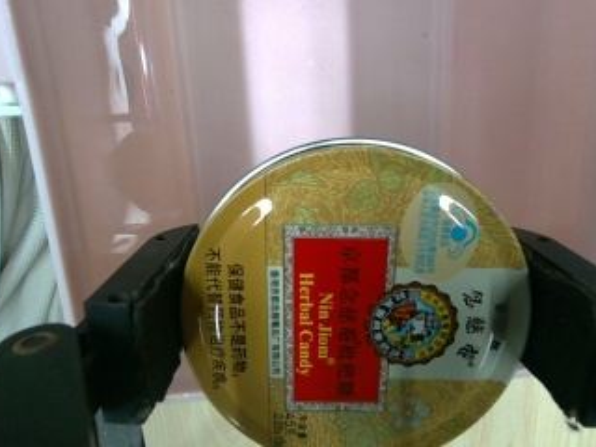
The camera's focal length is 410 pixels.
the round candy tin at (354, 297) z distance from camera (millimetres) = 68
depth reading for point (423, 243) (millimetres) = 66
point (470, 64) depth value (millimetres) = 209
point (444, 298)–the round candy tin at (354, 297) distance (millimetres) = 15
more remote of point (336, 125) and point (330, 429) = point (336, 125)
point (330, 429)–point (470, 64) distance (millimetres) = 201
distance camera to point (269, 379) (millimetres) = 72
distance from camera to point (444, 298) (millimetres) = 68
